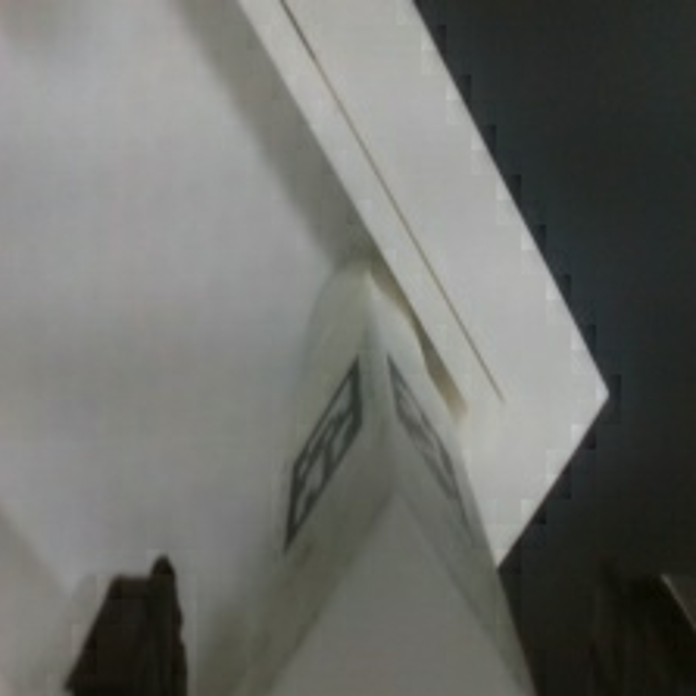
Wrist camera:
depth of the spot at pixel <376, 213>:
119 mm.
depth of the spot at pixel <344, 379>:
100 mm.
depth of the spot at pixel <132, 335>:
151 mm.
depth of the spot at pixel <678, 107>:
145 mm.
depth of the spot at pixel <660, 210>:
150 mm.
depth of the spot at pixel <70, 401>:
154 mm.
